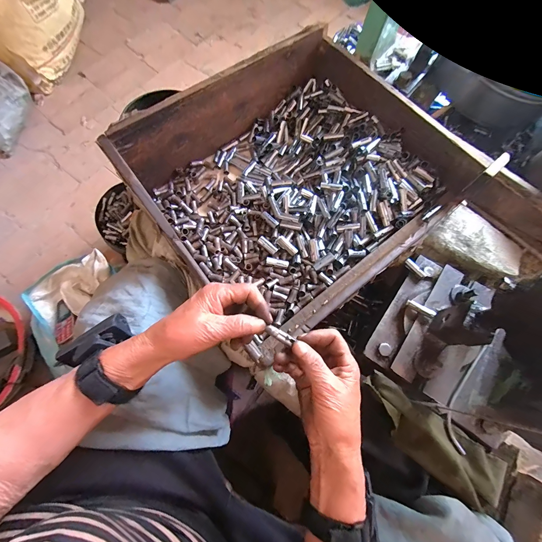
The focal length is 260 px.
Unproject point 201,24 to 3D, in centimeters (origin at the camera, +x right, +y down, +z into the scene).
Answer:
(-38.5, -135.9, 145.4)

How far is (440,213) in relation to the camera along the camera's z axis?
1.365ft

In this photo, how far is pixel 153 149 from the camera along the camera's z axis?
429 mm

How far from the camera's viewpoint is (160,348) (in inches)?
10.51

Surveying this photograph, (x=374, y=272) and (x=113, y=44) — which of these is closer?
(x=374, y=272)

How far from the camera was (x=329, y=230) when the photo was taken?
1.436 feet

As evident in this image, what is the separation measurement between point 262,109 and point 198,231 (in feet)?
0.956

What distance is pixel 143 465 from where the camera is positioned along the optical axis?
0.351 meters

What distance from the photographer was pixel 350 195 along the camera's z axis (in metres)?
0.437

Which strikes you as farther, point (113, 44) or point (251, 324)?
point (113, 44)

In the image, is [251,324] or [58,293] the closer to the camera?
[251,324]

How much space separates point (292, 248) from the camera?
428mm

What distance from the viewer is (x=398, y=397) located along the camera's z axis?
364mm

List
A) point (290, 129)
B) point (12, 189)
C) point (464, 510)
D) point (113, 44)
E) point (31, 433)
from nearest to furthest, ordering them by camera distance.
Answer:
point (31, 433)
point (464, 510)
point (290, 129)
point (12, 189)
point (113, 44)

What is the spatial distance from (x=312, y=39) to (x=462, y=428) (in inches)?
27.00

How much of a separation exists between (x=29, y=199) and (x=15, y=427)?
102.7cm

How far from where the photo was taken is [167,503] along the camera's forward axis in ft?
1.121

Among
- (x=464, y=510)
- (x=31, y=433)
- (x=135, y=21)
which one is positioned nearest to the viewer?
(x=31, y=433)

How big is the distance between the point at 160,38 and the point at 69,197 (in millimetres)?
1057

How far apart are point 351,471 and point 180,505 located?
0.241 metres

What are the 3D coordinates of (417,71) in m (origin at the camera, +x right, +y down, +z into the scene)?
(0.342, -0.465, 0.614)

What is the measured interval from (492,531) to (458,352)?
20.6cm

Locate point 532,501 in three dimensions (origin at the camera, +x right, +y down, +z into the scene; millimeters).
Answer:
(395, 348, 398)
